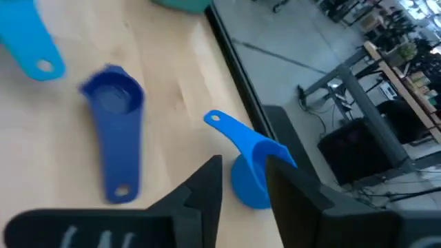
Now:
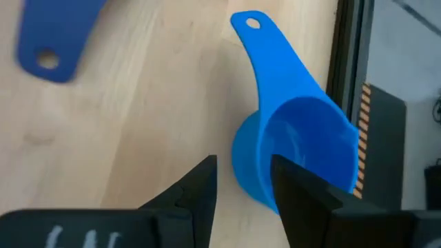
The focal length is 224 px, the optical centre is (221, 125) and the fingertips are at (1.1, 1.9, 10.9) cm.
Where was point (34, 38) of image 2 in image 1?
[113, 181]
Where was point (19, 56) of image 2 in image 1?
[107, 196]
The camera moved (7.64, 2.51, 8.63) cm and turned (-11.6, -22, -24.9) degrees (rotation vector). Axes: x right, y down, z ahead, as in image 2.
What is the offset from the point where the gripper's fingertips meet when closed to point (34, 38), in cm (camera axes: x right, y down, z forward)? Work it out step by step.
In image 1: (113, 181)
Lens distortion: small
Corrected for the turn = (113, 181) rotated by (11.6, 22, 24.9) degrees = (203, 105)
Shift in x = 203 - 34 = 169 px
Pixels from centre = 203 - 221 = -18 px
Depth = (focal length · move right - pixels from centre · move ahead) / shift = (224 · 7.64 - (-18) · 8.63) / 169 = (1711.36 - (-155.34)) / 169 = 1866.7 / 169 = 11.0 cm
Right of the camera ≈ -9.4 cm
Down from the camera ≈ -4.3 cm
Offset = (right, down, depth) - fingertips = (-9.4, -4.3, 11.0) - (1.1, 1.9, 10.9) = (-10.5, -6.2, 0.1) cm
Is that point where the fingertips would close? no
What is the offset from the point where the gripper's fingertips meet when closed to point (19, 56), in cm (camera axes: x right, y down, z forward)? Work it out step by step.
In image 1: (107, 196)
Lens distortion: small
Corrected for the turn = (107, 196) rotated by (11.6, 22, 24.9) degrees = (194, 115)
Shift in x = 194 - 19 = 175 px
Pixels from centre = 194 - 221 = -27 px
Depth = (focal length · move right - pixels from centre · move ahead) / shift = (224 · 7.64 - (-27) · 8.63) / 175 = (1711.36 - (-233.01)) / 175 = 1944.37 / 175 = 11.1 cm
Right of the camera ≈ -10.2 cm
Down from the camera ≈ -3.4 cm
Offset = (right, down, depth) - fingertips = (-10.2, -3.4, 11.1) - (1.1, 1.9, 10.9) = (-11.3, -5.3, 0.2) cm
Is that point where the fingertips would close? no
